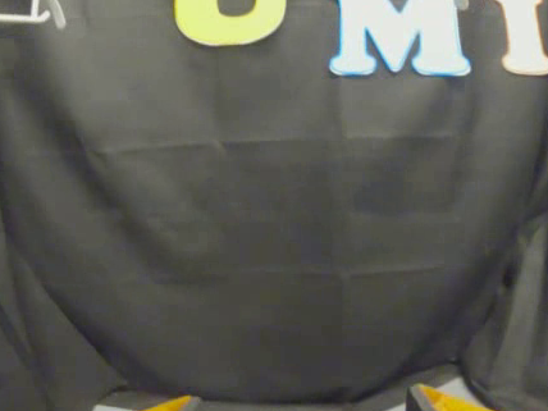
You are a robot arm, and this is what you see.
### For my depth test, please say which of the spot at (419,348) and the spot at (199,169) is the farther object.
The spot at (419,348), by depth.

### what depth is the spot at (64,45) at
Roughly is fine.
Maybe 0.89 m.

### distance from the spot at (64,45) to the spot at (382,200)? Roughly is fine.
~0.95 m

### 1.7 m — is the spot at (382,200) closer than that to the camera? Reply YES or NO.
YES

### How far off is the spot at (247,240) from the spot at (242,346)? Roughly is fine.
Around 0.39 m, point to point.

